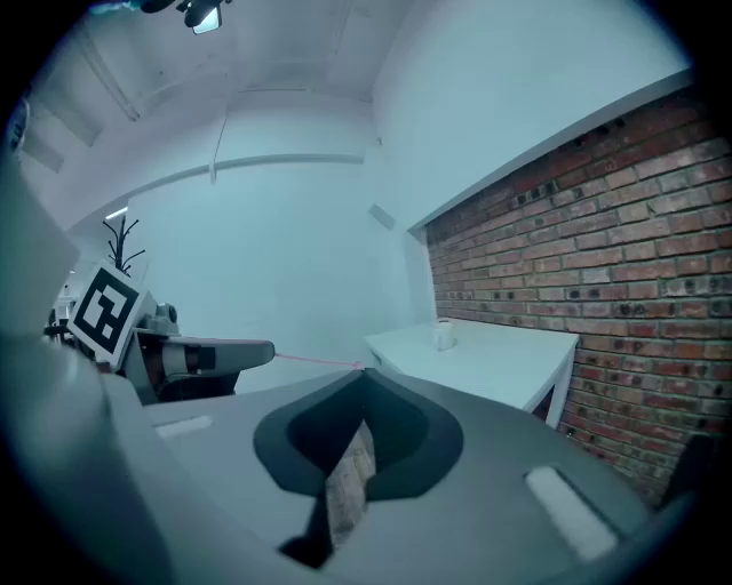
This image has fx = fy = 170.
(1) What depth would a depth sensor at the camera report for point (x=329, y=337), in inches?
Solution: About 44.8 in.
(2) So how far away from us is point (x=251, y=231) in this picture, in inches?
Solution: About 40.3 in.
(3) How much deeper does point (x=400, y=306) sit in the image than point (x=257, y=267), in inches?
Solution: About 9.9 in.
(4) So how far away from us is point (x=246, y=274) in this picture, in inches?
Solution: About 39.8 in.
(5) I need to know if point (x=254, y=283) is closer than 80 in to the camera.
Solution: Yes.
